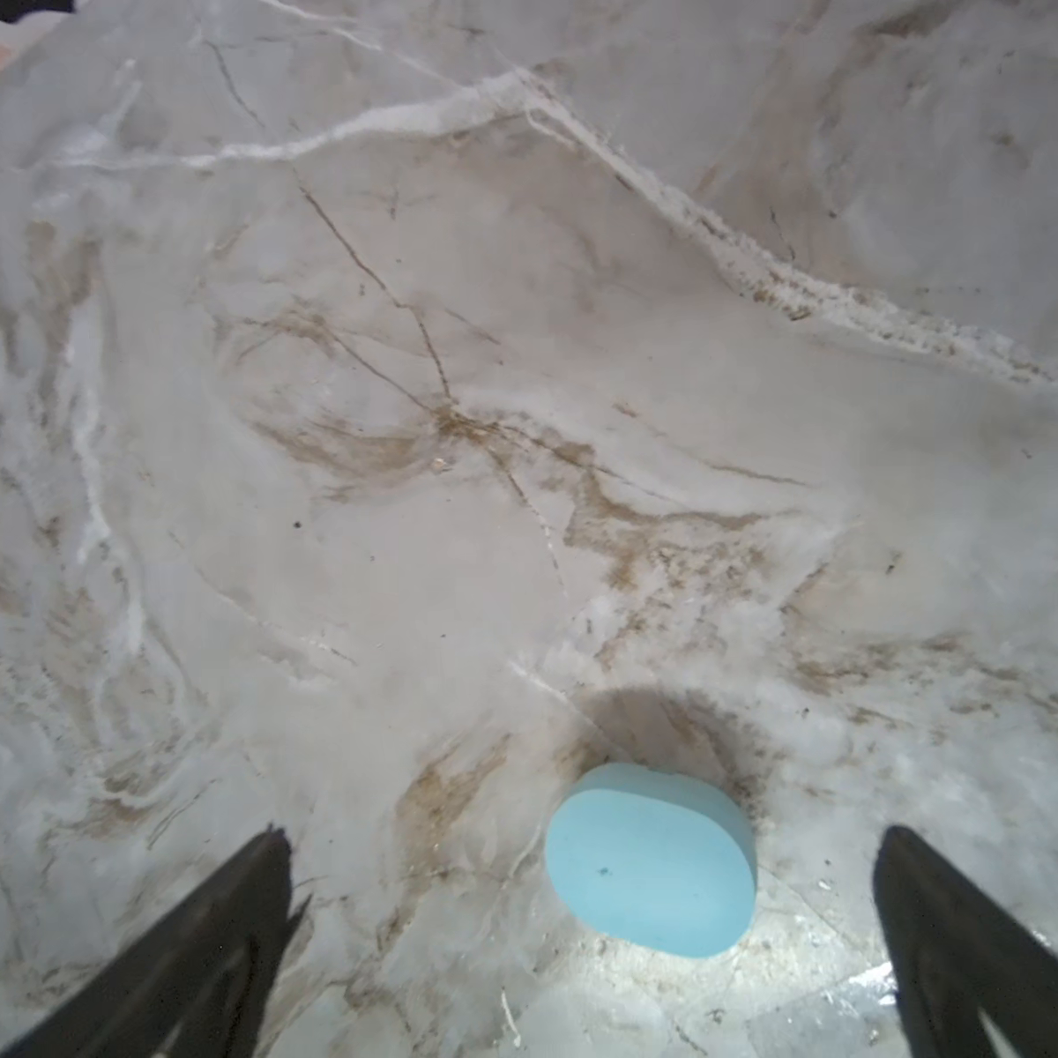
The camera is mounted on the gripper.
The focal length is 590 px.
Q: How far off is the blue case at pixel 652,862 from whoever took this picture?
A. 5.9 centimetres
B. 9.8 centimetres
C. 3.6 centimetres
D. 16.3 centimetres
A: D
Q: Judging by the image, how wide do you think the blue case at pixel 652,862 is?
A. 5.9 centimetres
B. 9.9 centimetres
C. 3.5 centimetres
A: A
